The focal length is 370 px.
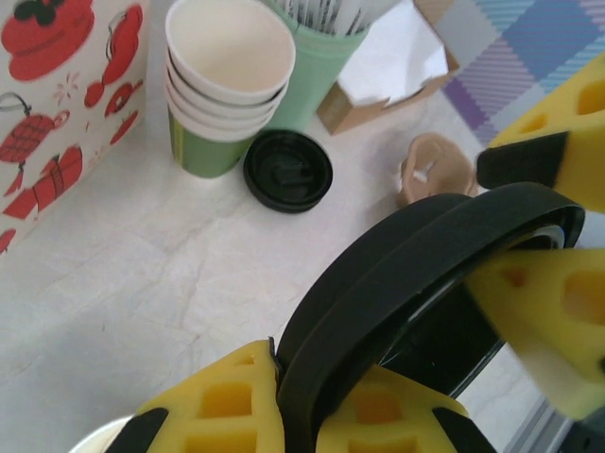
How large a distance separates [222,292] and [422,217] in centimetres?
29.4

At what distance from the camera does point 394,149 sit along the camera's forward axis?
484 millimetres

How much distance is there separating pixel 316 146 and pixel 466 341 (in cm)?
30.5

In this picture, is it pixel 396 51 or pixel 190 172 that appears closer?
pixel 190 172

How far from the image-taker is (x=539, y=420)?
42.2 cm

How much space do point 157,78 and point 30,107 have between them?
21.8 centimetres

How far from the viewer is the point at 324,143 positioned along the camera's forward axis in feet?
1.463

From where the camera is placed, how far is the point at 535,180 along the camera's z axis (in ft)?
0.323

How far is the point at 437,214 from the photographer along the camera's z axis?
7.2 centimetres

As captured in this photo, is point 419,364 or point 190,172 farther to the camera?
point 190,172

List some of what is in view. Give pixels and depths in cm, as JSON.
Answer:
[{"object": "round black plastic lid", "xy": [416, 245], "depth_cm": 5.9}]

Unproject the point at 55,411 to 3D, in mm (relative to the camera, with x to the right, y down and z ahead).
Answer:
(-179, 136, 272)

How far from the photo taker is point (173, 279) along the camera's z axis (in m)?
0.333

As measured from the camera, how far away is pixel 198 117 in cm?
26.4

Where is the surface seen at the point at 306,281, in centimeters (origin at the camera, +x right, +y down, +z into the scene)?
(1.0, 5.5, 37.8)

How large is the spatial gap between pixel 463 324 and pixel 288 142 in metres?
0.306

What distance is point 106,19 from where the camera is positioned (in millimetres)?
211

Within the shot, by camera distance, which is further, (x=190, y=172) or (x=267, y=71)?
(x=190, y=172)
